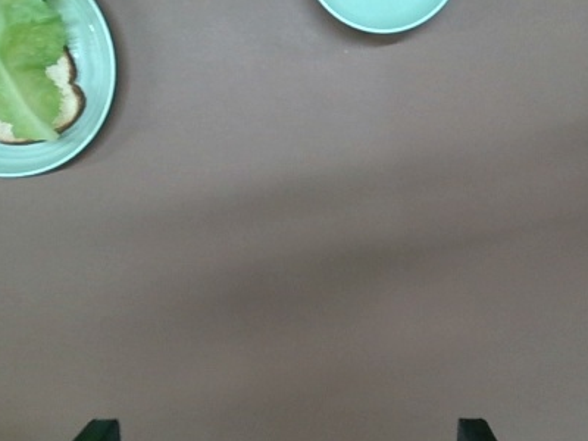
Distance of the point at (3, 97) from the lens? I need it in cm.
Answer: roughly 50 cm
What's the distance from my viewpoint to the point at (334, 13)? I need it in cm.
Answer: roughly 47 cm
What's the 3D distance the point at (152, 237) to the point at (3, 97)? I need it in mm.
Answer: roughly 175 mm
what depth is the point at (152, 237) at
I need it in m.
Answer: roughly 0.56 m
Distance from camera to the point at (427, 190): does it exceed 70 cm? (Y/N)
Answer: N
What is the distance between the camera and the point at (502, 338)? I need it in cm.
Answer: roughly 58 cm
